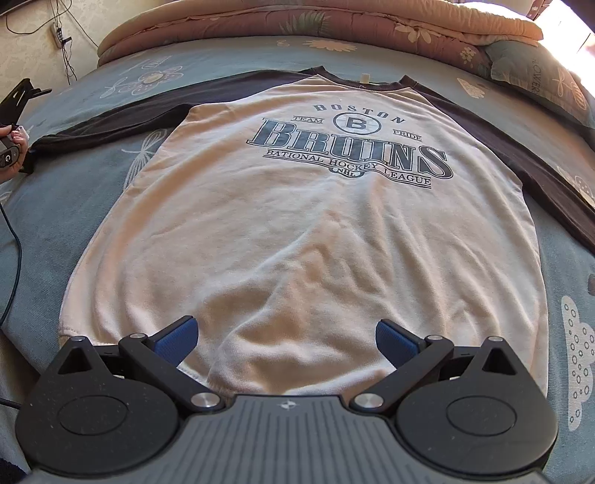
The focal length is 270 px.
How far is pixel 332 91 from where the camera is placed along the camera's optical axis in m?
0.380

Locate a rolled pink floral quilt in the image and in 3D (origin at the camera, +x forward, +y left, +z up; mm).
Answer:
(316, 18), at (637, -91, 753)

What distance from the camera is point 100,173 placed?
28.2 centimetres

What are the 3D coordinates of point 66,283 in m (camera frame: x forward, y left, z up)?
(0.196, 0.206, -0.025)

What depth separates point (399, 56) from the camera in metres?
0.583

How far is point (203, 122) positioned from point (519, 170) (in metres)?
0.404

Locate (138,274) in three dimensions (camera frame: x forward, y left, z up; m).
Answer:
(0.194, 0.116, -0.015)

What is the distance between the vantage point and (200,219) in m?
0.227

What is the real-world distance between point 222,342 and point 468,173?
0.298 metres

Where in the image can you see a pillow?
[539,82]

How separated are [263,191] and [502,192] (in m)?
0.260

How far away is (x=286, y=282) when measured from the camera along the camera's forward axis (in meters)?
0.177

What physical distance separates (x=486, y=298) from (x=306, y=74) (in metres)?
0.448

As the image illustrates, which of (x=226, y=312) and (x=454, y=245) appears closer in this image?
(x=226, y=312)

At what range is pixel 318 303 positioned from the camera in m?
0.178

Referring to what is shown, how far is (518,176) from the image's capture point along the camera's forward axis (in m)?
0.240

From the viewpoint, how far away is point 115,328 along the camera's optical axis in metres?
0.167

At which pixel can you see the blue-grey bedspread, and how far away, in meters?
[55,223], 0.240 meters

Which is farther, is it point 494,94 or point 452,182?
point 494,94
